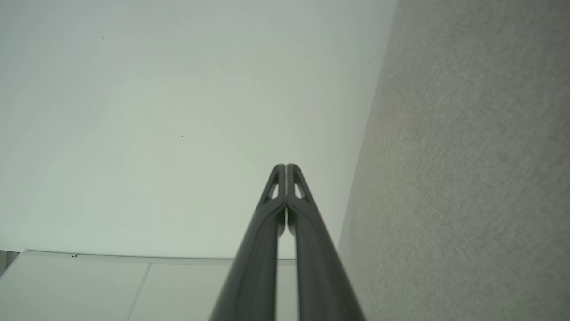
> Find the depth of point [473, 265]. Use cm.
15.7 cm
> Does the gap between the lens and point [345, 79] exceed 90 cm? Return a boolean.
false
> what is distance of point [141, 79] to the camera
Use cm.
60.0 cm
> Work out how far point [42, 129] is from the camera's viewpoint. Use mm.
696 mm
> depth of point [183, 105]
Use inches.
25.2 in
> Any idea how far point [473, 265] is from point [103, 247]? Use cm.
144.8 cm
